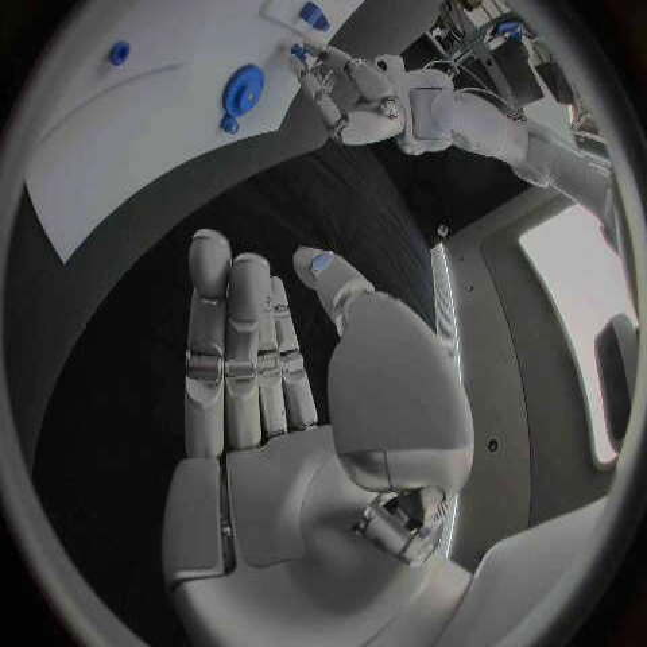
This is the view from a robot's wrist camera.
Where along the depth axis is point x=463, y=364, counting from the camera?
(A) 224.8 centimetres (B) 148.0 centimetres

B

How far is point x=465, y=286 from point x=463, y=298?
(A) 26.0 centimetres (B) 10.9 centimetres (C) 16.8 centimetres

C

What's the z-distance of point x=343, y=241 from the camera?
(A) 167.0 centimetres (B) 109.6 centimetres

B

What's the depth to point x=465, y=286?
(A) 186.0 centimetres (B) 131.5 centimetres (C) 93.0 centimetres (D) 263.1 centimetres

A

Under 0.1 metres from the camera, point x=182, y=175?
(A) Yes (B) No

B

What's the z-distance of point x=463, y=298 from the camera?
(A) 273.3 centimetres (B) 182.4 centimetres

B

